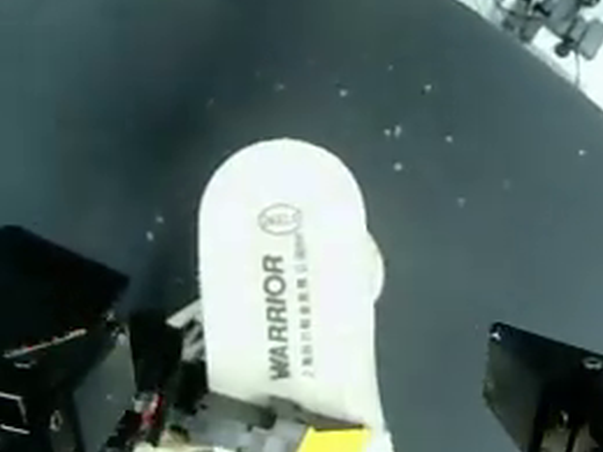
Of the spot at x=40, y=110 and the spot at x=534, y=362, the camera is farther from the spot at x=40, y=110.
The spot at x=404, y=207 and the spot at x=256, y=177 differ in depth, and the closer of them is the spot at x=256, y=177.
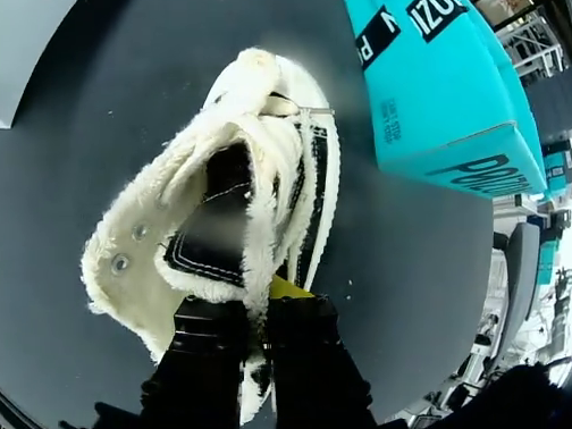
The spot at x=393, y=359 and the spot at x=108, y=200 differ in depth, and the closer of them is the spot at x=108, y=200.
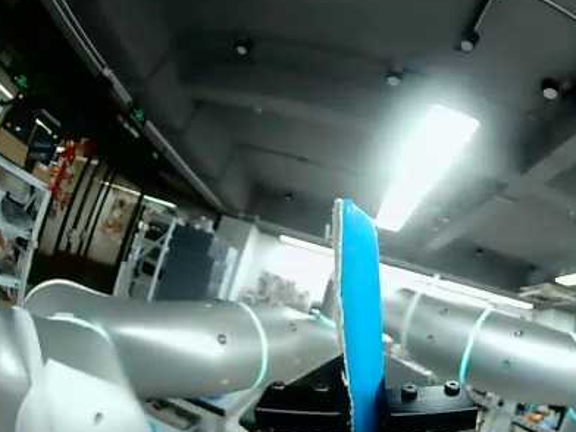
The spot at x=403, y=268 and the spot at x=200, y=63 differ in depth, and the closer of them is the spot at x=200, y=63.
